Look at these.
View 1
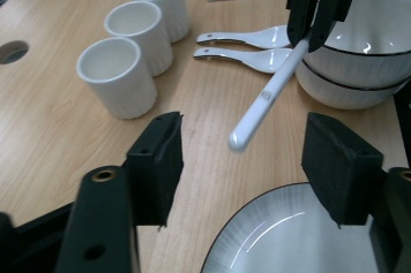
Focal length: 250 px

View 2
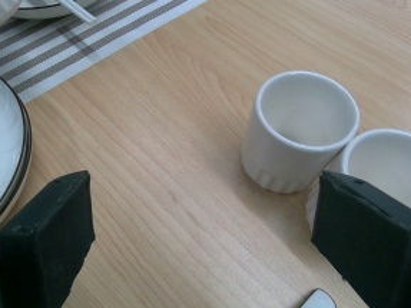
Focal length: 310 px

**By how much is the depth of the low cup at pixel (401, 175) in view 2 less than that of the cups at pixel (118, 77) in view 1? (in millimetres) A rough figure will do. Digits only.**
39

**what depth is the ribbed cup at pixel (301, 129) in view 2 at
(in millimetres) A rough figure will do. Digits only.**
232

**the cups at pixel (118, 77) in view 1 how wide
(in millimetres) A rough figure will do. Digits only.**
57

